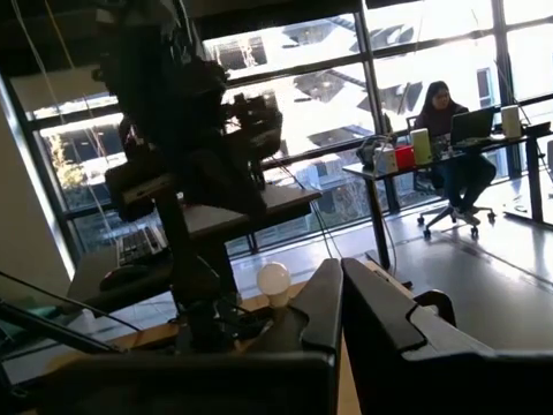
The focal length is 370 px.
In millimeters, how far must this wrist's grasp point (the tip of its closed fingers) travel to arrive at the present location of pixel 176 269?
620

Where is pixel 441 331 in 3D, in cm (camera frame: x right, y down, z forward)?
(2.8, 2.1, 6.2)

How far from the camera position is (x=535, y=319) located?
1.795 meters

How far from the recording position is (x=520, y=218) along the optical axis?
3.035 metres

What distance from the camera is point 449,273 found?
250.0 centimetres

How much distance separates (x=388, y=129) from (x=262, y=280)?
351.4 cm

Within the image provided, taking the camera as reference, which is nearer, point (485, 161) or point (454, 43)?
point (485, 161)

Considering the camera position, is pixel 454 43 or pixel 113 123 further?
pixel 454 43

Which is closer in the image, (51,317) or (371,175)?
(371,175)

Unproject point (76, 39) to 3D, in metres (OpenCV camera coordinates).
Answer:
(-1.662, -1.402, 3.261)

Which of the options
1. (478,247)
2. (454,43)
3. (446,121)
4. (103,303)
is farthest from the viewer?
(454,43)

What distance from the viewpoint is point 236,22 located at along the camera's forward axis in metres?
3.428

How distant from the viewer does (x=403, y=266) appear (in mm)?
2787

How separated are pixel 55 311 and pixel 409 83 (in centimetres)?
393.7

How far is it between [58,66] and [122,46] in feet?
11.673

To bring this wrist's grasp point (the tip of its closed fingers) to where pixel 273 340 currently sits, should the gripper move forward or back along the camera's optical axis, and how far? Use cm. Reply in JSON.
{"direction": "back", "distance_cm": 4.7}

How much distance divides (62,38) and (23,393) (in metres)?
3.352

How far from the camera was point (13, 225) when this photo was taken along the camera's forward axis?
332.3cm

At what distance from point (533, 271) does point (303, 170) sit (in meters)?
2.170

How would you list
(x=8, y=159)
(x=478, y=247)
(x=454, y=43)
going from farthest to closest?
(x=454, y=43), (x=8, y=159), (x=478, y=247)

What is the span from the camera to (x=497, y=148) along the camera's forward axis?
2.370m

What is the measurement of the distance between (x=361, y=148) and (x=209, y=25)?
5.988 ft

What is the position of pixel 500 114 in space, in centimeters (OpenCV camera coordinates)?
(169.4, -70.2, 266.7)

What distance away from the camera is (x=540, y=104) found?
407.1 centimetres

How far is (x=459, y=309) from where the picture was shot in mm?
2078

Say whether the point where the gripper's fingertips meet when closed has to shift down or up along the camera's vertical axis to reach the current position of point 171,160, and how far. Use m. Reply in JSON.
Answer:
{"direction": "up", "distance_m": 0.061}

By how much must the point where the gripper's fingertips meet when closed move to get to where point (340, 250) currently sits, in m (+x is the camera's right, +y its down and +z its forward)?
(0.554, 0.366, 3.185)
